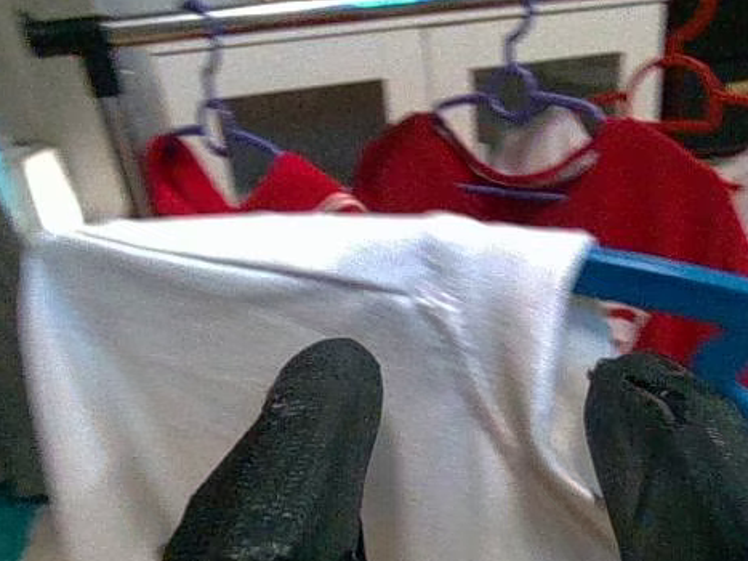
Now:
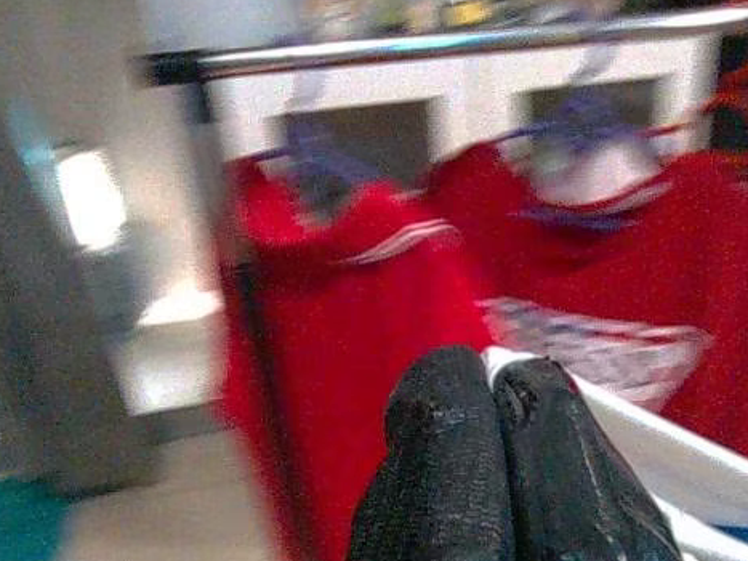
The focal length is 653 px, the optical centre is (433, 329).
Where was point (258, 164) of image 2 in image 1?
[180, 139]
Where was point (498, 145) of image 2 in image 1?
[436, 115]
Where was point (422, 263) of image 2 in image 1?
hidden
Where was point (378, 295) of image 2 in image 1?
hidden
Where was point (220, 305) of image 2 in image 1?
hidden
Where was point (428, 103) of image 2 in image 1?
[382, 83]
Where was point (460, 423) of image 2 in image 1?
on the gripper
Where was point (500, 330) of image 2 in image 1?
hidden
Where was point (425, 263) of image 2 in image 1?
hidden
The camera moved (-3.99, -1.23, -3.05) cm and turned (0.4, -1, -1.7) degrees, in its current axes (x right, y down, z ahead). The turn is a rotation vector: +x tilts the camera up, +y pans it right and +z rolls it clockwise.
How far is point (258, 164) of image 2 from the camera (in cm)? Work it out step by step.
Match in image 1: (180, 139)
Lens distortion: small
With the camera's turn undone = (180, 139) rotated by (-0.4, 1, 1.7) degrees = (199, 138)
Parallax in x = 199 - 258 = -59 px
Pixels from centre = 199 - 433 = -234 px
Depth = (focal length * move right - pixels from centre * move ahead) / parallax = (653 * (-3.99) - (-234) * (-3.05)) / (-59) = (-2605.47 - 713.7) / (-59) = -3319.17 / (-59) = 56.3 cm
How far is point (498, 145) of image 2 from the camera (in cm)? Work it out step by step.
Match in image 1: (436, 115)
Lens distortion: small
With the camera's turn undone = (436, 115) rotated by (-0.4, 1, 1.7) degrees = (454, 120)
Parallax in x = 454 - 498 = -44 px
Pixels from centre = 454 - 433 = 21 px
Depth = (focal length * move right - pixels from centre * move ahead) / parallax = (653 * (-3.99) - 21 * (-3.05)) / (-44) = (-2605.47 - (-64.05)) / (-44) = -2541.42 / (-44) = 57.8 cm
